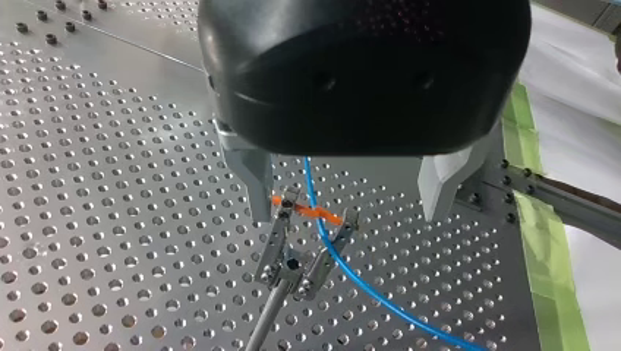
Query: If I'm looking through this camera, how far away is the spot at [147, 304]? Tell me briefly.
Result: The camera is separated from the spot at [147, 304] by 29.7cm.
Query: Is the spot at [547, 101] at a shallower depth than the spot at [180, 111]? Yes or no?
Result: no
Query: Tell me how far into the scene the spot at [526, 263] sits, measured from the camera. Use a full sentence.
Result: The photo places the spot at [526, 263] at a depth of 42.8cm.
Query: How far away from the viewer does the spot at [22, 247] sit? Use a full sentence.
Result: The distance between the lens and the spot at [22, 247] is 29.8cm.
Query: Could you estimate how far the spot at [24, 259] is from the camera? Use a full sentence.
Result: The photo places the spot at [24, 259] at a depth of 29.3cm.
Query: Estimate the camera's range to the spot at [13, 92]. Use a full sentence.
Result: The spot at [13, 92] has a depth from the camera of 38.6cm.
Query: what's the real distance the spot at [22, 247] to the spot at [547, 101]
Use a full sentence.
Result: The distance of the spot at [22, 247] from the spot at [547, 101] is about 68.2cm.
